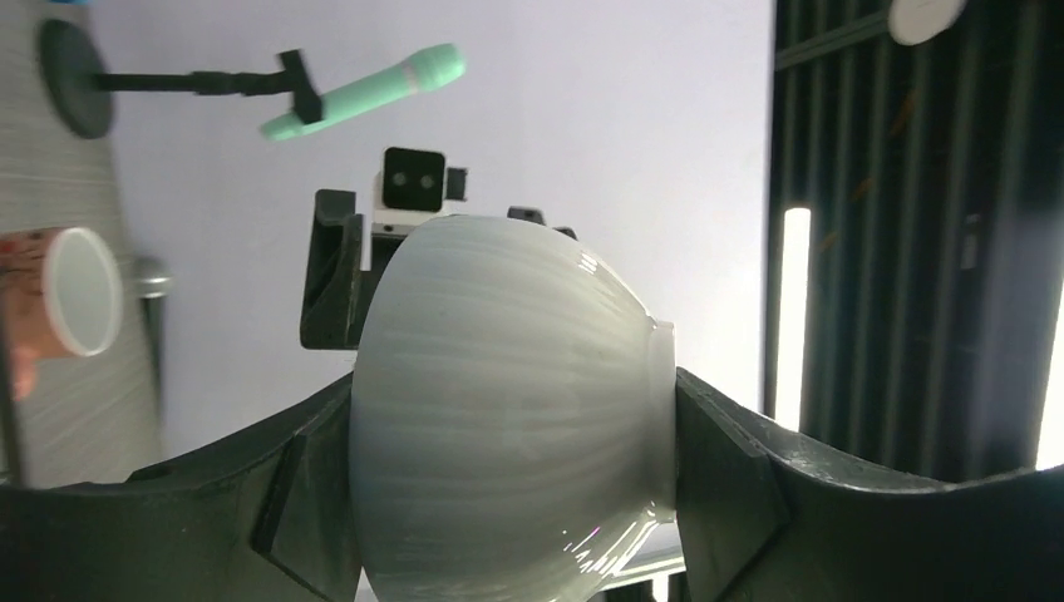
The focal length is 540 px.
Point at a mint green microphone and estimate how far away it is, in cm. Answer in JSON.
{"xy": [433, 65], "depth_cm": 61.0}
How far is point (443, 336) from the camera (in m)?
0.116
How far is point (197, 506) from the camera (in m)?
0.060
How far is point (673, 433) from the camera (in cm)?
12.1
